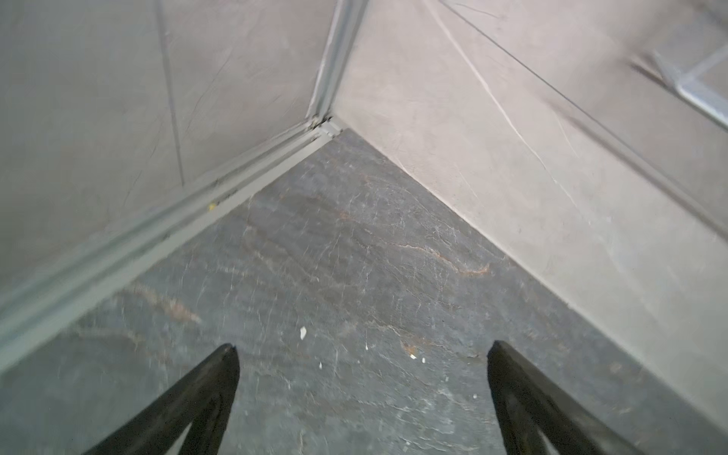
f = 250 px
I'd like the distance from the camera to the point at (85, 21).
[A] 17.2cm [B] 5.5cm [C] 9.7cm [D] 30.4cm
A
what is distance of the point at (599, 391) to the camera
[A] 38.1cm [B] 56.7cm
A
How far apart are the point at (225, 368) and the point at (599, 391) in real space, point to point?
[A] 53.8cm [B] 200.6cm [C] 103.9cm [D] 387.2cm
A
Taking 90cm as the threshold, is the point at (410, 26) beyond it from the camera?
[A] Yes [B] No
B
